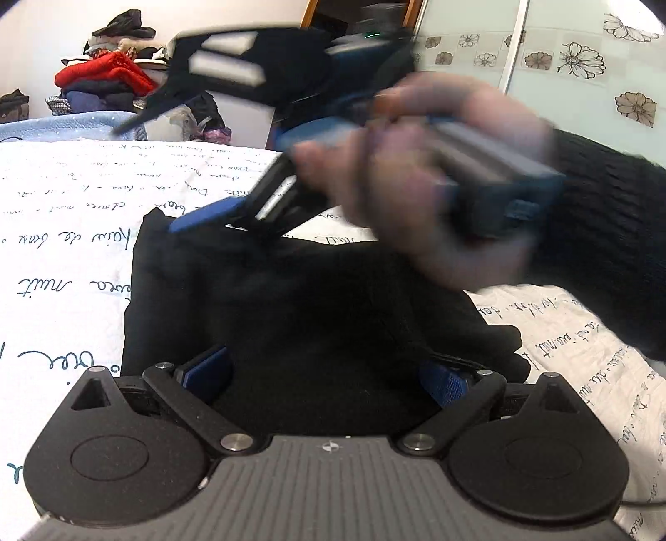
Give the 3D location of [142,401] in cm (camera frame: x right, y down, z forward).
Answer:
(-6.0, 3.9, 8.2)

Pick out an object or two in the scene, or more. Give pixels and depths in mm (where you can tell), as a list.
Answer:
- white bed sheet (62, 232): 195 mm
- blue blanket (62, 124)
- doorway (357, 13)
- flower-patterned wardrobe (583, 67)
- black pants (300, 308): 191 mm

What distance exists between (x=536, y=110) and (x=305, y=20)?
2244mm

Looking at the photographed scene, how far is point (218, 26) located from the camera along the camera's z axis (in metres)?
1.727

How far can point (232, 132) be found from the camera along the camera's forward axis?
226.4 cm

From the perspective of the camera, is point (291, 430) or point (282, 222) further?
point (282, 222)

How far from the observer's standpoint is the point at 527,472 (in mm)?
44

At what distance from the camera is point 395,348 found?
0.577ft

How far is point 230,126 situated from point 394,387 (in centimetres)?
259.4

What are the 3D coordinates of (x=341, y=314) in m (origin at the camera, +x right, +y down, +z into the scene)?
(0.009, 0.022, 0.192)

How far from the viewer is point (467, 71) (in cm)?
94.1

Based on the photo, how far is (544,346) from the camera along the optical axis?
25.0 centimetres

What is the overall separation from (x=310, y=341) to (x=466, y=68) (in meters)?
1.298

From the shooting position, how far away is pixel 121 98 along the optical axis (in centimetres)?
128.4

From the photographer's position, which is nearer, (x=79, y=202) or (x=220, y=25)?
(x=79, y=202)

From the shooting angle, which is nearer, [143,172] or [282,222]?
[282,222]

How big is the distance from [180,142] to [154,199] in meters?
0.365

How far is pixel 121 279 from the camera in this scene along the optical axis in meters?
0.177
